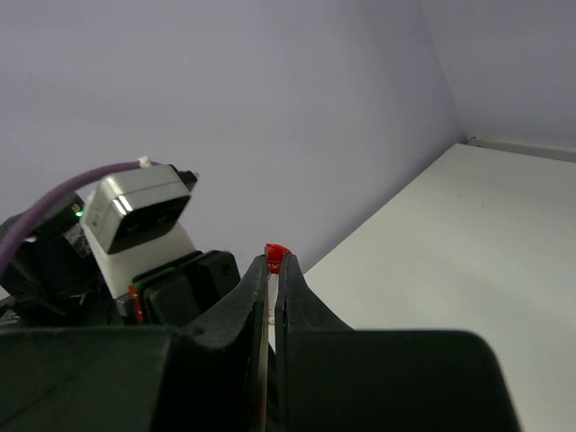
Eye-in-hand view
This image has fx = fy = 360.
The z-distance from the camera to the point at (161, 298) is 7.1 inches.
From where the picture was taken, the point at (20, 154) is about 19.8 inches away.
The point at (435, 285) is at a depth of 21.2 inches.
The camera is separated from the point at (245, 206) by 26.2 inches.
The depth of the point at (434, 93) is 29.1 inches.
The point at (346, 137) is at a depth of 27.4 inches.
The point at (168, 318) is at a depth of 7.1 inches.
